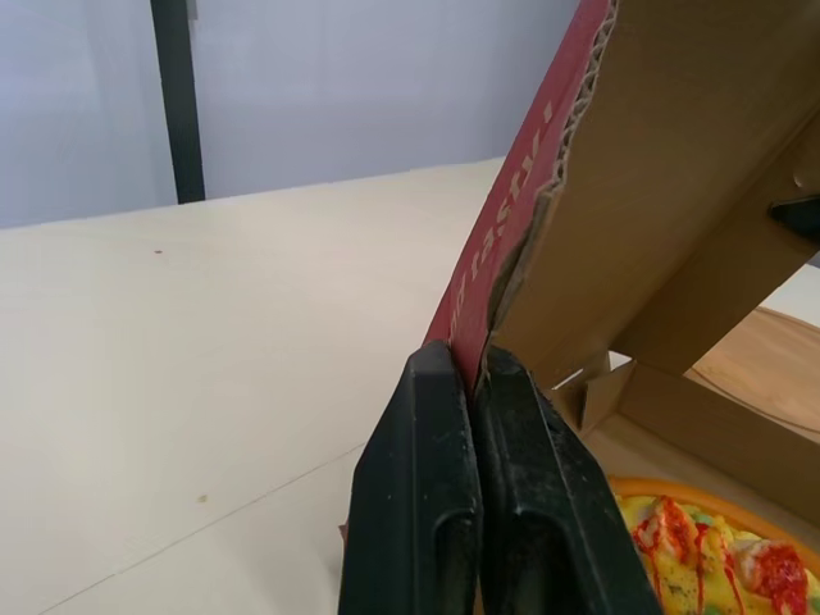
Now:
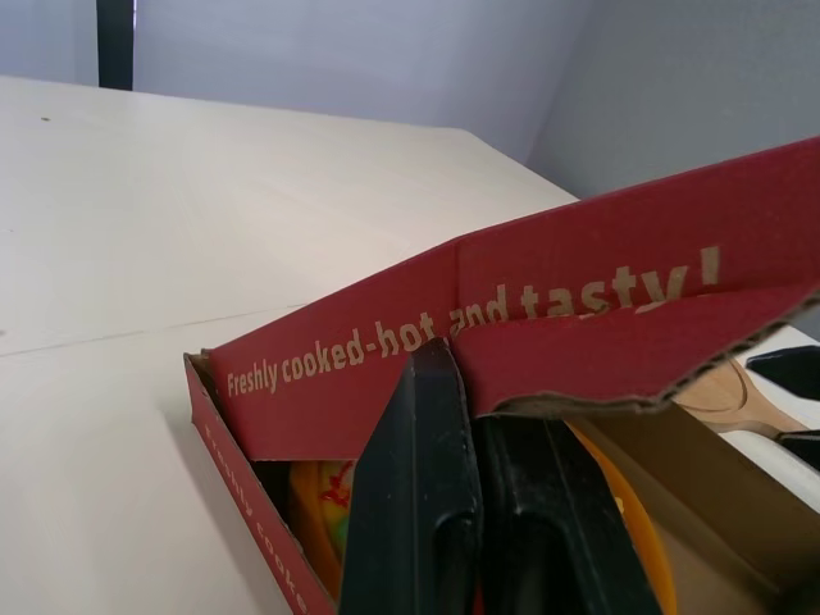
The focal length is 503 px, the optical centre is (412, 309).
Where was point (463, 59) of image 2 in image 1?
[502, 86]
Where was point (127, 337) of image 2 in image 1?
[303, 480]
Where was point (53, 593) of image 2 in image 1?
out of view
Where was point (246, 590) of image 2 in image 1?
out of view
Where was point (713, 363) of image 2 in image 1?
on the gripper
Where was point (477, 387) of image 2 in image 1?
on the gripper
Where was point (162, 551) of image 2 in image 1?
out of view
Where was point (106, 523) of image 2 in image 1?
out of view
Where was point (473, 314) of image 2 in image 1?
moved
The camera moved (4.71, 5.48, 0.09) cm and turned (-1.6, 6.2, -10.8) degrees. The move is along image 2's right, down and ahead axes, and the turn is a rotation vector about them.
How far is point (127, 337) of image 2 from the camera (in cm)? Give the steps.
Match in image 1: (303, 480)
Lens distortion: small
Without the rotation = (303, 480) rotated by (1.6, -6.2, 10.8) degrees = (216, 441)
Shift in y = 441 − 337 = 104 px
Pixels from centre = 441 − 309 = 132 px
Depth = (focal length × move down − pixels from centre × move ahead) / shift = (503 × 5.48 − 132 × 0.09) / 104 = (2756.44 − 11.88) / 104 = 2744.56 / 104 = 26.4 cm
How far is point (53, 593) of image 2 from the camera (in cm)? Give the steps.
Match in image 1: out of view, so can't triangulate
Depth by eye ≈ 16.3 cm
